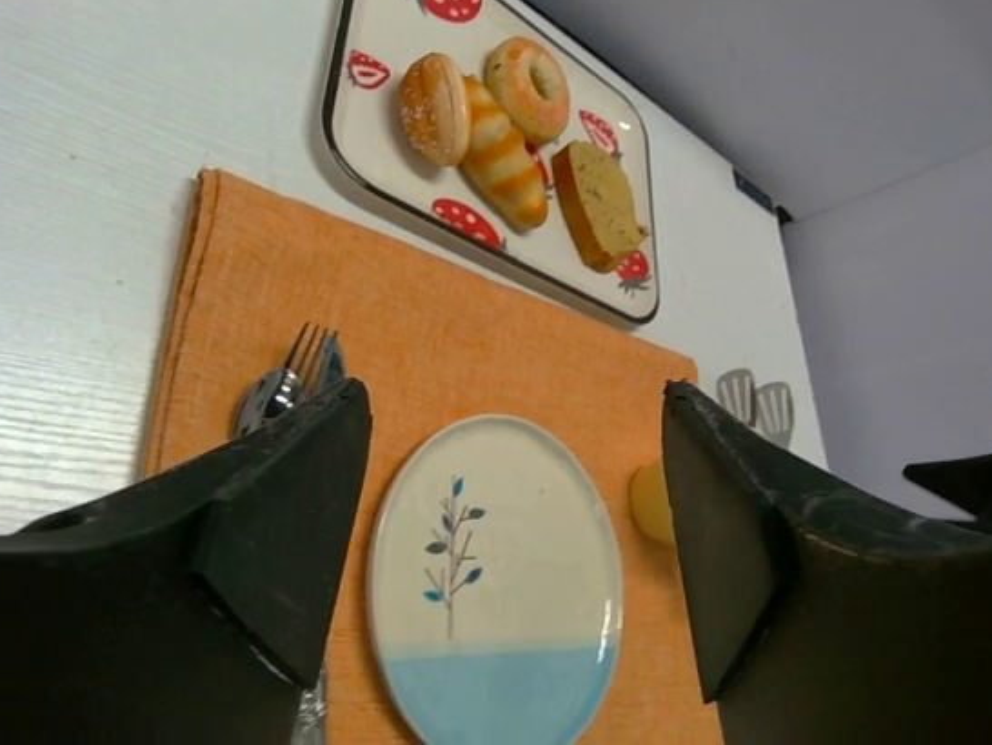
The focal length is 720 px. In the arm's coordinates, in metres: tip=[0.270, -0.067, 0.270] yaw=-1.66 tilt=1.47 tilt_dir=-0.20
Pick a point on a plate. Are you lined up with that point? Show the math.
Plate: pixel (493, 591)
Spot straight below the gripper: (101, 562)
Error right in the image ~ 0.213 m
Error up in the image ~ 0.014 m (as if seen from straight overhead; perspective puts the point's pixel below the landing spot)
Image right, in the arm's axes = (cos(yaw), sin(yaw)) = (cos(-1.66), sin(-1.66)) = (-0.089, -0.996)
Image up, in the arm's axes = (-sin(yaw), cos(yaw)) = (0.996, -0.089)
Move = error right * image right + error up * image up = 0.213 * (-0.089, -0.996) + 0.014 * (0.996, -0.089) = (-0.005, -0.213) m
New position = tip + move = (0.270, -0.067) + (-0.005, -0.213) = (0.265, -0.280) m
Length of the move = sqrt((-0.005)**2 + (-0.213)**2) = 0.213 m
Lined up (within 0.02 m)? 0.213 >= 0.02, so no
